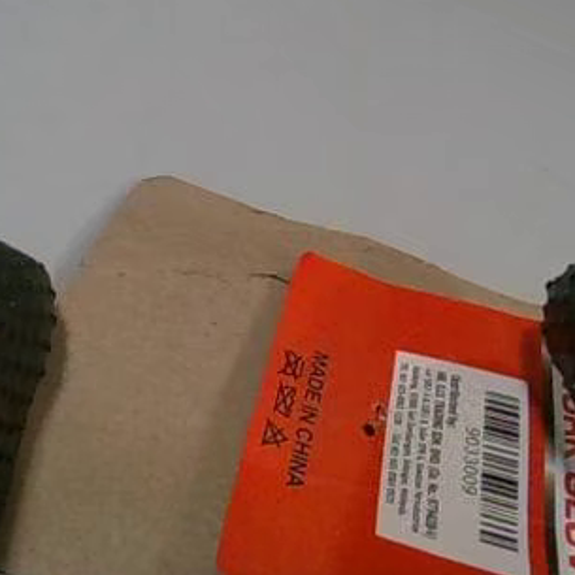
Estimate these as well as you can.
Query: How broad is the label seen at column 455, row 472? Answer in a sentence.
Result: The width across the label seen at column 455, row 472 works out to 1.9 cm.
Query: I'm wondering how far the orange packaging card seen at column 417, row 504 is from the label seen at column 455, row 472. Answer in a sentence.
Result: The orange packaging card seen at column 417, row 504 lies at a distance from the label seen at column 455, row 472 of about 0.7 cm.
